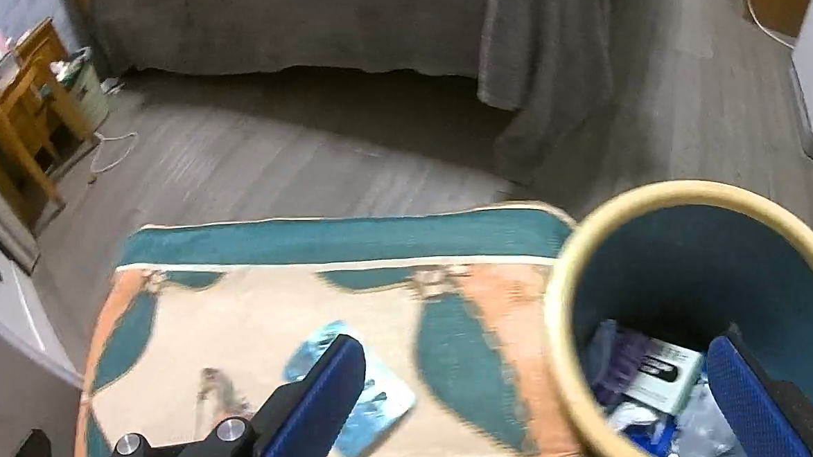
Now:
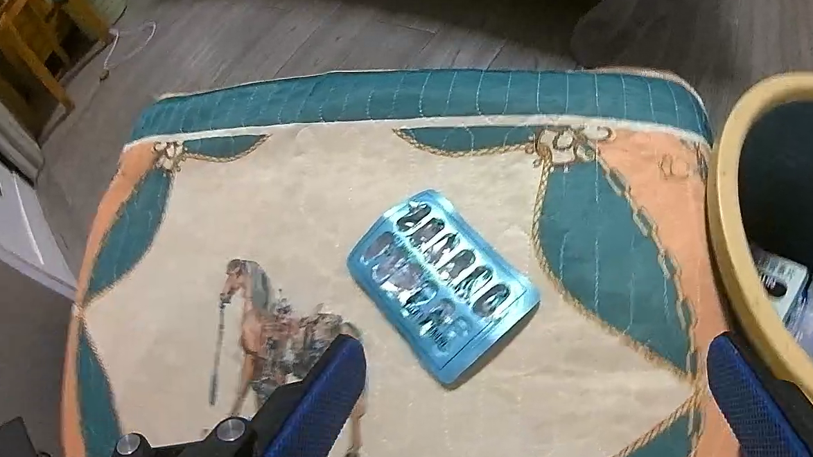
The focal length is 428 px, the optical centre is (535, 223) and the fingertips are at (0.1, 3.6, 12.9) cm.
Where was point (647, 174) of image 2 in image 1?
[499, 299]
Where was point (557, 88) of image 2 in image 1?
[434, 232]
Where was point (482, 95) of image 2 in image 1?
[377, 243]
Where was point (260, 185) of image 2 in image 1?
[221, 313]
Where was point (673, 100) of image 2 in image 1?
[530, 231]
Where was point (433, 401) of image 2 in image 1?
out of view
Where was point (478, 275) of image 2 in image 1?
[371, 384]
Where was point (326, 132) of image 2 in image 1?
[266, 273]
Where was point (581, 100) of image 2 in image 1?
[451, 242]
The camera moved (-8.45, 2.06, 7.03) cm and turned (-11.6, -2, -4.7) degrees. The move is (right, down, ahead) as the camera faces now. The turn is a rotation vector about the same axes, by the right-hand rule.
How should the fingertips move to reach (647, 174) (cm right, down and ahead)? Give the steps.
Match in image 1: (499, 299)
Lens distortion: small
Without the rotation = (499, 299) rotated by (11.6, 2, 4.7) degrees = (512, 209)
Parallax in x = 512 - 647 = -135 px
Pixels from centre = 512 - 535 = -23 px
Depth = (focal length * move right - pixels from centre * move ahead) / parallax = (428 * (-8.45) - (-23) * 7.03) / (-135) = (-3616.6 - (-161.69)) / (-135) = -3454.91 / (-135) = 25.6 cm
Right of the camera ~ 6.9 cm
Down from the camera ~ -3.0 cm
Offset = (right, down, depth) - fingertips = (6.9, -3.0, 25.6) - (0.1, 3.6, 12.9) = (6.8, -6.6, 12.7) cm
Would closing now pinch that exact spot? no
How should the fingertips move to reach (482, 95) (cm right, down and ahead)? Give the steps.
Match in image 1: (377, 243)
Lens distortion: too large to triangulate
Depth by eye ~ 26.6 cm
Right of the camera ~ -3.5 cm
Down from the camera ~ -8.2 cm
Offset = (right, down, depth) - fingertips = (-3.5, -8.2, 26.6) - (0.1, 3.6, 12.9) = (-3.6, -11.8, 13.7) cm
Would closing now pinch that exact spot? no
